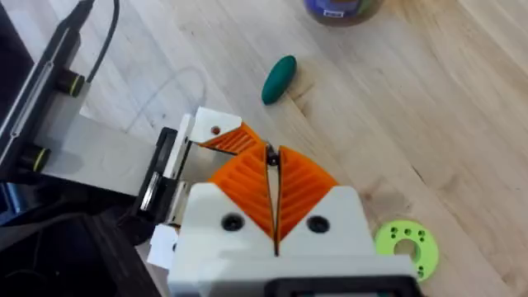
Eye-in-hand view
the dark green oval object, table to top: 31 mm.
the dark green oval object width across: 38 mm.
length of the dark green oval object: 90 mm.
